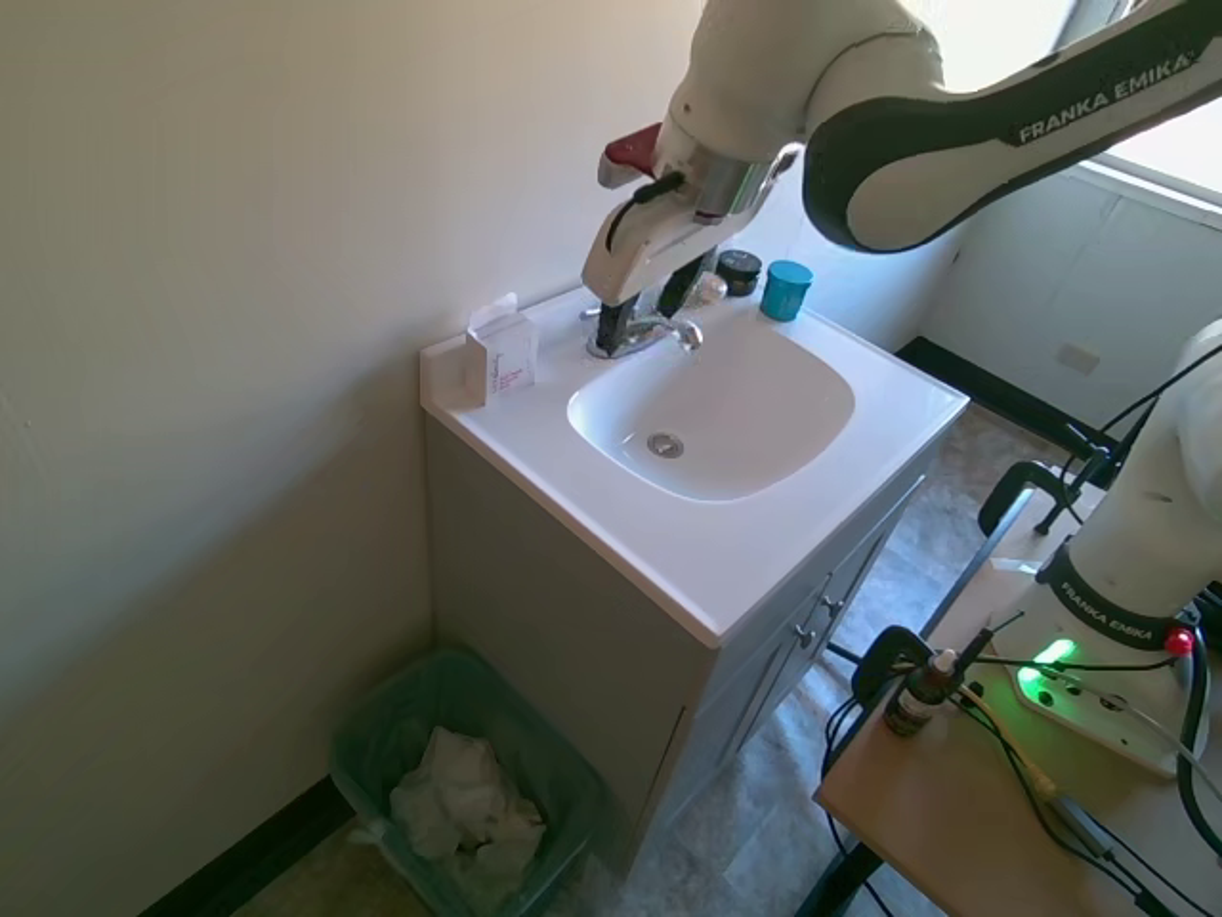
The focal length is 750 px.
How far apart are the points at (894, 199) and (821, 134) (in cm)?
6.2
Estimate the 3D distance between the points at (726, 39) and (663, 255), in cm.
16.1
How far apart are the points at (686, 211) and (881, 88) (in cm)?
16.1
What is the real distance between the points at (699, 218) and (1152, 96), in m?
0.282
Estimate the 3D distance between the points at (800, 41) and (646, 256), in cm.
17.7
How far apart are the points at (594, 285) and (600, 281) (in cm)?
0.8
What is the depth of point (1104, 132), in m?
0.420
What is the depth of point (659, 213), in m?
0.550
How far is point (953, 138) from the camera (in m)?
0.419
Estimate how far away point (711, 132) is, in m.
0.513
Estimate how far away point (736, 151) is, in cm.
51.8
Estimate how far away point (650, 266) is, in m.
0.585
